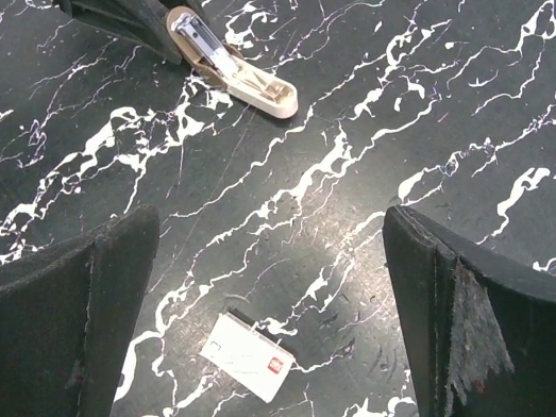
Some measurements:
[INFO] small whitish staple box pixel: 248,356
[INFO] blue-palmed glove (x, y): no blue-palmed glove in this image
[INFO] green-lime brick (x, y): can't see any green-lime brick
